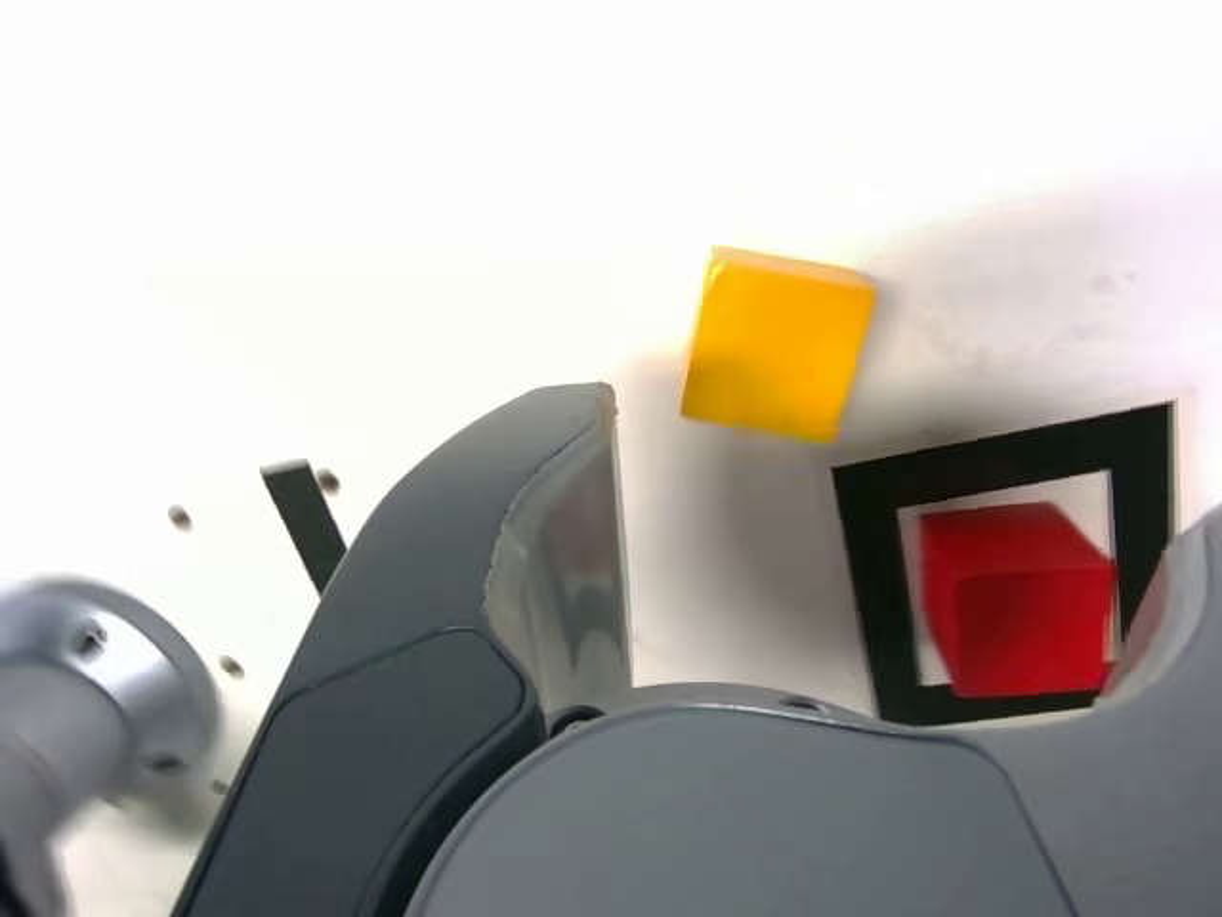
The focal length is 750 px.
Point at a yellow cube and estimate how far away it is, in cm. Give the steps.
Location: (783, 323)
Edges: (696, 331), (856, 359)
Span in the image = √((856 - 696)² + (359 - 331)²) = 162 px
True span ≈ 4.0 cm
Distance from the camera = focal length × true span / span in the image = 750 × 4.0 / 162 = 18.5 cm
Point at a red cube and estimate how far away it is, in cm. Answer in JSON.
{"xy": [1016, 581], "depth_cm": 20.0}
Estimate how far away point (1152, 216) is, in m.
0.20
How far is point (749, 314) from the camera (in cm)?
18.1
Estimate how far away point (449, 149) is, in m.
0.21
